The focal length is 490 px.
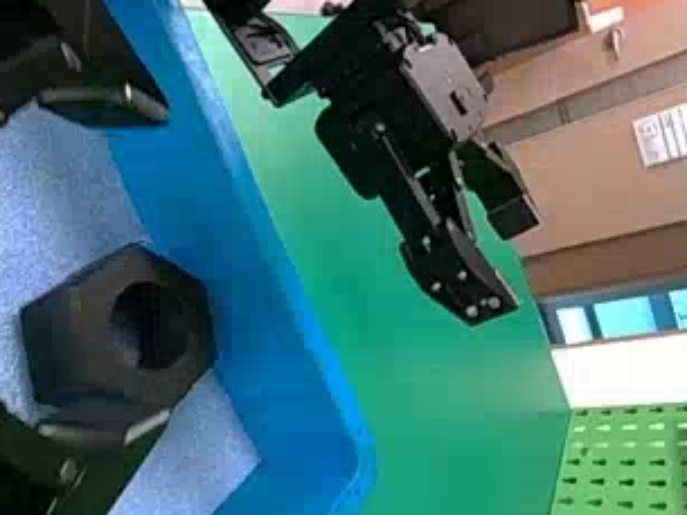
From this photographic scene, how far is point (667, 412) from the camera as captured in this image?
2.998 ft

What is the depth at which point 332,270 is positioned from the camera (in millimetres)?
522

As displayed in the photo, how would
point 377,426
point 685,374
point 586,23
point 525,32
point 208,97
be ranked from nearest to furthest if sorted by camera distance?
point 208,97 → point 377,426 → point 685,374 → point 525,32 → point 586,23

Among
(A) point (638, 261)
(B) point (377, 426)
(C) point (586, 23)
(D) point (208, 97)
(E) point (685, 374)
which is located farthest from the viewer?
(A) point (638, 261)

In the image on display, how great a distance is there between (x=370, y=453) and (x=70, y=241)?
0.790ft

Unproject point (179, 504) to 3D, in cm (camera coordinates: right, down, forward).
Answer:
(-10.7, 16.3, 32.5)

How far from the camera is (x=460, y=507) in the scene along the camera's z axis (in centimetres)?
60.7

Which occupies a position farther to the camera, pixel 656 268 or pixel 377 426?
pixel 656 268

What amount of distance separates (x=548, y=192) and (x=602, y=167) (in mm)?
263

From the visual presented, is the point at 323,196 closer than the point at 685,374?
Yes

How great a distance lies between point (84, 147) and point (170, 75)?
82 mm

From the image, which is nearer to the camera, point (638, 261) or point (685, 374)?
point (685, 374)

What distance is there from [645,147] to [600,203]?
12.02 inches

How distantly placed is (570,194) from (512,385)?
168.8 centimetres

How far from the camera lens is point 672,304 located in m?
3.386

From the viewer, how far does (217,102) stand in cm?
31.8

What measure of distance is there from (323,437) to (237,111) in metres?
0.307

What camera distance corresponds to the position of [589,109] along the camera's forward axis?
209.7 cm

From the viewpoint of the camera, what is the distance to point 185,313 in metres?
0.329

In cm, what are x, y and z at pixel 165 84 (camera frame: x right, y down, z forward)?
(-10.9, -10.8, 31.3)

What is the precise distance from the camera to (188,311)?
1.084ft

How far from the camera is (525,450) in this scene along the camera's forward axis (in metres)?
0.804

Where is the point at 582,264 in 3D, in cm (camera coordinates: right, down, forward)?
(118.6, 3.3, 231.3)
